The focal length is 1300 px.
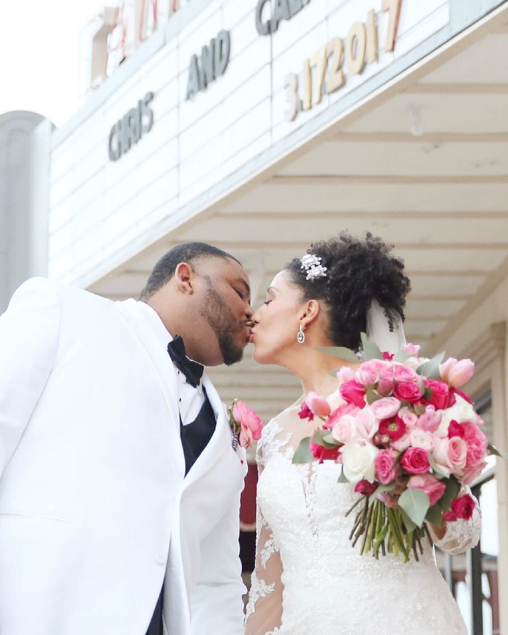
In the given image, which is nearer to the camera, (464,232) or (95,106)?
(464,232)

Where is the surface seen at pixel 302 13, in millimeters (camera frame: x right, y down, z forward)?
(294, -1859, 7942)

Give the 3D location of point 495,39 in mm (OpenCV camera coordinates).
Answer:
(1174, -1353, 6336)

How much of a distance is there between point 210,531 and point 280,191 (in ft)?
16.5

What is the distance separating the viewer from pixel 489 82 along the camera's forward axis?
22.6ft

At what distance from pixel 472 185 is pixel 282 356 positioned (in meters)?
4.21

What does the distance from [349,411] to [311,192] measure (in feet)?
15.5

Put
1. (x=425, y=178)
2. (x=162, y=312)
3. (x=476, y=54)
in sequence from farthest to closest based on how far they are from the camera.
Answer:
1. (x=425, y=178)
2. (x=476, y=54)
3. (x=162, y=312)

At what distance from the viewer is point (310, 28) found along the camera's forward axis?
7.84 meters

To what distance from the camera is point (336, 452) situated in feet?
13.2

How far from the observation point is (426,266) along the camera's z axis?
9998mm

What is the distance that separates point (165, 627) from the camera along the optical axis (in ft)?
10.8

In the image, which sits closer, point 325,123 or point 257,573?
point 257,573

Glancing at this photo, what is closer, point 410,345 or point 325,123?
point 410,345

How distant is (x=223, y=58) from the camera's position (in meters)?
9.03

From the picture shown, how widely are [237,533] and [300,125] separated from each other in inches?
170

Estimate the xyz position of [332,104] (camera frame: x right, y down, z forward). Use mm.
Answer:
(448, -1218, 7447)

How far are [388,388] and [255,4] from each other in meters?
5.19

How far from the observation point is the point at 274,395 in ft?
45.4

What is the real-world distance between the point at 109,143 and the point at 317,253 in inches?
258

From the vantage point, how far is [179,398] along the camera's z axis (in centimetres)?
360

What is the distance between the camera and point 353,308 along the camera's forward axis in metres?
4.56

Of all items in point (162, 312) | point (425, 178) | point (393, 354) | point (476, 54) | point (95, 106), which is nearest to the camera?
point (162, 312)
